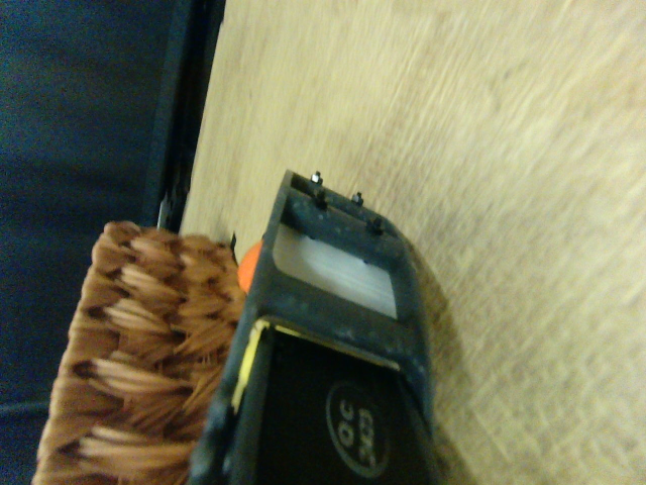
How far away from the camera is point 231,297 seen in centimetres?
16.9

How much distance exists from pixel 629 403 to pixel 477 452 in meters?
0.028

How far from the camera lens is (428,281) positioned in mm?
74

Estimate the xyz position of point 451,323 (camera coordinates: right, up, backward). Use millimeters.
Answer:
(35, -22, -67)

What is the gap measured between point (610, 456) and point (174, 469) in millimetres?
102

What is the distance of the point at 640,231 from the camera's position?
1.66 inches

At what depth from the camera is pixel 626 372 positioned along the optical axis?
0.041 meters

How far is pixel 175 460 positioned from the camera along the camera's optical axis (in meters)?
0.096

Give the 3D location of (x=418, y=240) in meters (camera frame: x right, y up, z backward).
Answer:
(0.032, -0.005, -0.078)

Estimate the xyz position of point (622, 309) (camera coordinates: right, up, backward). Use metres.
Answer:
(0.048, -0.012, -0.043)

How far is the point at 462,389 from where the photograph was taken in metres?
0.063

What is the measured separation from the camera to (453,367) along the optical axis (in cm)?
6.5

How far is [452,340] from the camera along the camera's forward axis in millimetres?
66

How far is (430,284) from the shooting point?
0.073m
